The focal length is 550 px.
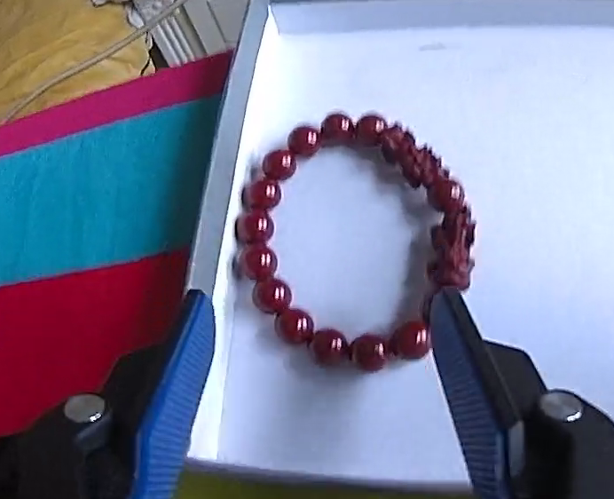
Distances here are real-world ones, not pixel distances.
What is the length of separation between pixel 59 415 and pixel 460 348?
0.072 meters

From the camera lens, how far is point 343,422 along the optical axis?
14.8cm

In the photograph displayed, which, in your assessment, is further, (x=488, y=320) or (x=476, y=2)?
(x=476, y=2)

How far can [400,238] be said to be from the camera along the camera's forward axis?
16.7 centimetres

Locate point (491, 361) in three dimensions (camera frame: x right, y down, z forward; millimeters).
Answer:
(33, 21, 93)

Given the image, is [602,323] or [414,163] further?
[414,163]

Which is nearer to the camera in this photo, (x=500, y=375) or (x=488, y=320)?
(x=500, y=375)

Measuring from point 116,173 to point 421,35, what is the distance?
5.18 inches

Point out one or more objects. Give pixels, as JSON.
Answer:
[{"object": "dark red beaded bracelet", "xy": [353, 241]}]

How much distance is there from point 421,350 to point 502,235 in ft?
0.150

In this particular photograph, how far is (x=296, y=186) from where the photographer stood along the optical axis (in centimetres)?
18.1

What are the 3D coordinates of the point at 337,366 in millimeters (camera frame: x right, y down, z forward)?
(9, 33, 154)

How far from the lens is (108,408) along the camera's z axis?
0.084 m

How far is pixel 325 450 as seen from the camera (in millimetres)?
146

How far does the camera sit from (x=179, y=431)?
3.78 inches

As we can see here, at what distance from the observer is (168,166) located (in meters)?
0.201

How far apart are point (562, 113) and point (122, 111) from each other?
175mm

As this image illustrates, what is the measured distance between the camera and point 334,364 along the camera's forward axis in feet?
0.505
